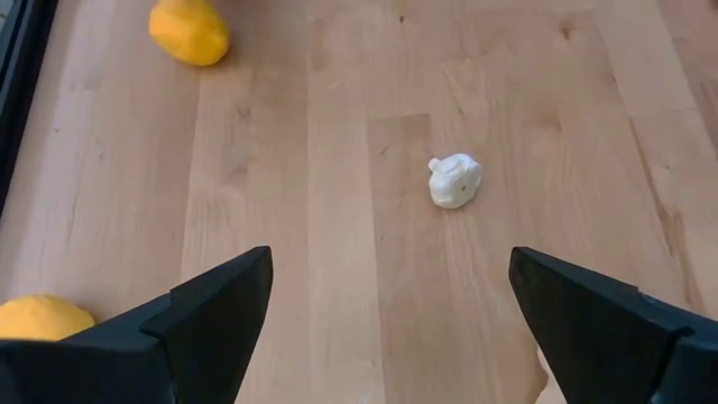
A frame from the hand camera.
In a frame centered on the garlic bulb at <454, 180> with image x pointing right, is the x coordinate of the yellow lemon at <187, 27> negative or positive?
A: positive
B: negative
B
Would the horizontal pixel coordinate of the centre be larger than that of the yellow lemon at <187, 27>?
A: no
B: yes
B
